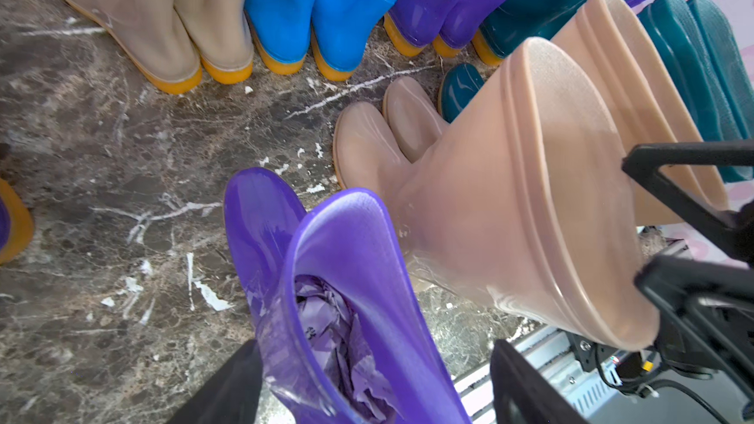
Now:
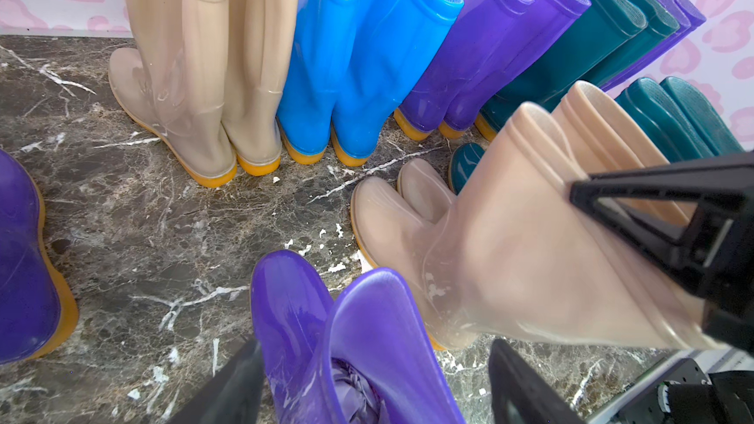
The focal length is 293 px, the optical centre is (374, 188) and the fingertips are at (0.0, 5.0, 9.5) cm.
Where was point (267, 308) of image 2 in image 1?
[241, 225]
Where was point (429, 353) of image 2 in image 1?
[404, 280]
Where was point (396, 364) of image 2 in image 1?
[370, 286]
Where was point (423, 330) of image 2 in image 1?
[400, 256]
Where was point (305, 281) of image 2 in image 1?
[282, 201]
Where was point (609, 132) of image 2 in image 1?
[624, 52]
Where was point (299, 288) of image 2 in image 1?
[275, 207]
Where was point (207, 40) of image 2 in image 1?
out of view
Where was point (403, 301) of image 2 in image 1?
[380, 226]
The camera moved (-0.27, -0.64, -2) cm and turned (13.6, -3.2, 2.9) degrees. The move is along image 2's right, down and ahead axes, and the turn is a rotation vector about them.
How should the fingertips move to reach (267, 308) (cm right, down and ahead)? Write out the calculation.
In image 1: (241, 225)
Lens distortion: small
Corrected for the turn = (241, 225) rotated by (-13.6, 3.2, -2.9) degrees = (257, 304)
Disparity in x = 257 - 267 = -10 px
Pixels from centre = 257 - 374 = -117 px
Depth = (focal length · move right - pixels from centre · move ahead) / disparity = (293 · (-0.27) - (-117) · (-2)) / (-10) = (-79.11 - 234) / (-10) = -313.11 / (-10) = 31.3 cm
Right of the camera ≈ -11.4 cm
Down from the camera ≈ 12.0 cm
From the fingertips = (right, down, depth) - fingertips = (-11.4, 12.0, 31.3) - (0.0, 5.0, 9.5) = (-11.4, 7.0, 21.8) cm
If I closed now, would that point be between the fingertips? no
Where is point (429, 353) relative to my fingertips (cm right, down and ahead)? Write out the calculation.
In image 1: (404, 280)
Lens distortion: small, but non-square pixels can throw off triangulation
Estimated depth ≈ 11.4 cm
Right of the camera ≈ 2.2 cm
Down from the camera ≈ 6.0 cm
From the fingertips = (right, down, depth) - fingertips = (2.2, 6.0, 11.4) - (0.0, 5.0, 9.5) = (2.2, 1.0, 1.9) cm
If I closed now, would that point be between the fingertips? maybe
